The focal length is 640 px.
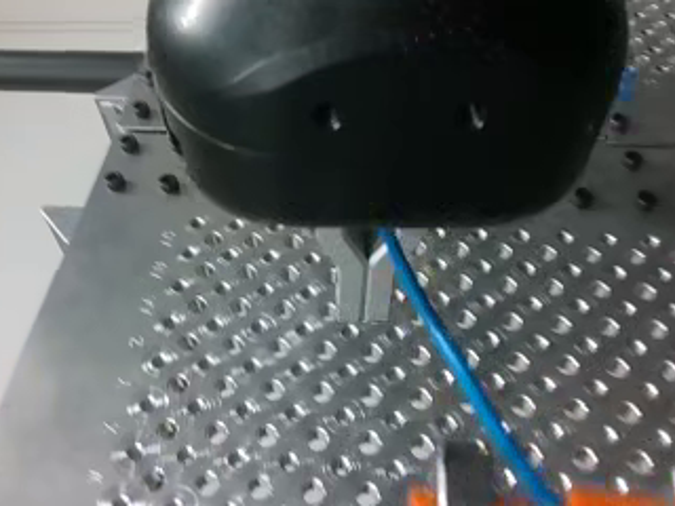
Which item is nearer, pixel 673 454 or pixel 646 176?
pixel 673 454

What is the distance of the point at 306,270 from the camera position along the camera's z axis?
0.302 metres

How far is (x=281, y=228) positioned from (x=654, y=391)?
180 mm

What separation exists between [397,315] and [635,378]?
0.325ft

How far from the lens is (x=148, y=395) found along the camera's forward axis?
0.261 metres

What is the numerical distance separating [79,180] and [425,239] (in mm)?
1282

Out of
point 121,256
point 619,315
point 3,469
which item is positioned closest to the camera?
point 3,469

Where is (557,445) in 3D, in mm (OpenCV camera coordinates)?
(83, 73, 244)

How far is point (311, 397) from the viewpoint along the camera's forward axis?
25.8 centimetres

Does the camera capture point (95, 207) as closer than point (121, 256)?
No

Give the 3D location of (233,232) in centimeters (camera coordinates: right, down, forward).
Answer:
(-5.2, -1.0, 31.8)

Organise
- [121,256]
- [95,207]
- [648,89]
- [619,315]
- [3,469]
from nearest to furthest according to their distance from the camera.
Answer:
[3,469], [619,315], [121,256], [95,207], [648,89]

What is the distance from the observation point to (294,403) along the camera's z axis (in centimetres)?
25.7

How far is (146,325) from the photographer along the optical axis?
0.283m

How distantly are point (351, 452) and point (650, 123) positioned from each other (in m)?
0.257

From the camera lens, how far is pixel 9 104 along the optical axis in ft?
5.243

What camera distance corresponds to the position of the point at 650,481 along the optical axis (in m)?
0.235

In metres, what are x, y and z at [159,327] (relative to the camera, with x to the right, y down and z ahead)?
(-0.079, 0.033, 0.282)

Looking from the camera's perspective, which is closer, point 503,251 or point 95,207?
point 503,251

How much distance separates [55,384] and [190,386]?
0.057 metres

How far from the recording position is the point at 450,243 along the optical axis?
1.022 ft

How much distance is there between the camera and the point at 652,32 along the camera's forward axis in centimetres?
42.5

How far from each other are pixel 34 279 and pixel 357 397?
3.809 feet
